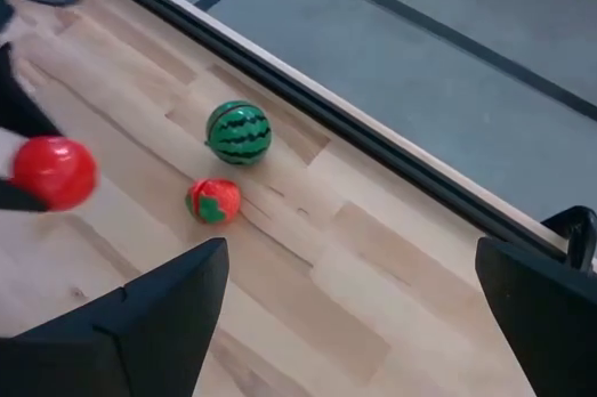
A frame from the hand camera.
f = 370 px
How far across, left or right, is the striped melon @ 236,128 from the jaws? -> Approximately 9.6cm to the left.
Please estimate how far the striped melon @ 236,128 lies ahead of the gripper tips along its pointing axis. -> 24.4cm in the pointing direction.
